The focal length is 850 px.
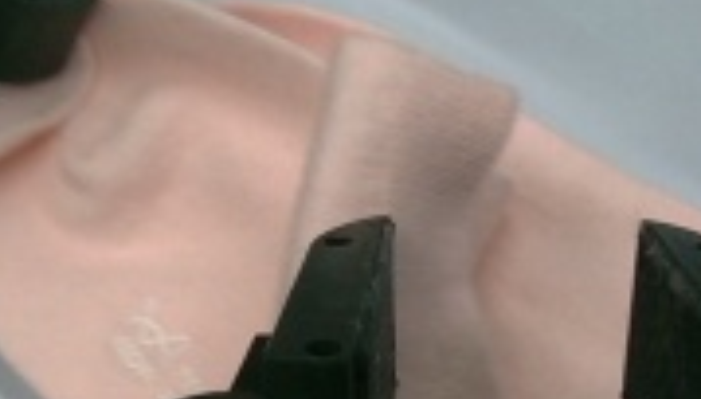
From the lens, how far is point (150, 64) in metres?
0.165

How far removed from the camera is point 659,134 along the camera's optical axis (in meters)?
0.154

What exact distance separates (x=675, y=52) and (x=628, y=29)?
0.037 ft

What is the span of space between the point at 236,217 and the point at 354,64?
0.134ft

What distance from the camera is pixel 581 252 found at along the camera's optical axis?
0.141 meters

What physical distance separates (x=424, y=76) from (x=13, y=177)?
0.085 m

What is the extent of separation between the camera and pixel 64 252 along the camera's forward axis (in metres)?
0.160

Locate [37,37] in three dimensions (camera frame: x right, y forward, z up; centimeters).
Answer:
(-5.5, 16.2, 2.9)

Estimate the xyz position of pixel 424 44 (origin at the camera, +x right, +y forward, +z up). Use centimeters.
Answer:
(1.6, 18.0, 3.2)

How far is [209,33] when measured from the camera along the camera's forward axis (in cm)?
15.7

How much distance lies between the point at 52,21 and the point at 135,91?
0.71 inches

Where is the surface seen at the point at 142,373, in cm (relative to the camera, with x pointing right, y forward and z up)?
(-3.3, 14.1, -2.8)

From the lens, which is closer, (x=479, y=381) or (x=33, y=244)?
(x=479, y=381)

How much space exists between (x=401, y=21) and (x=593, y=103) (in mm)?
47

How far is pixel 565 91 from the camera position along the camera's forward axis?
0.165 m

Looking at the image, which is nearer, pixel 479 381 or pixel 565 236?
pixel 479 381

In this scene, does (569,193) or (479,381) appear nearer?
(479,381)

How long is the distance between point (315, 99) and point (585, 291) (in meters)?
0.057

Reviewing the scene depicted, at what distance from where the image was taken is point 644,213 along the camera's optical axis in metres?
0.145

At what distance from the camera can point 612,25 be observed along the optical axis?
17.1 centimetres

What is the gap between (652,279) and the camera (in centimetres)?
8.3
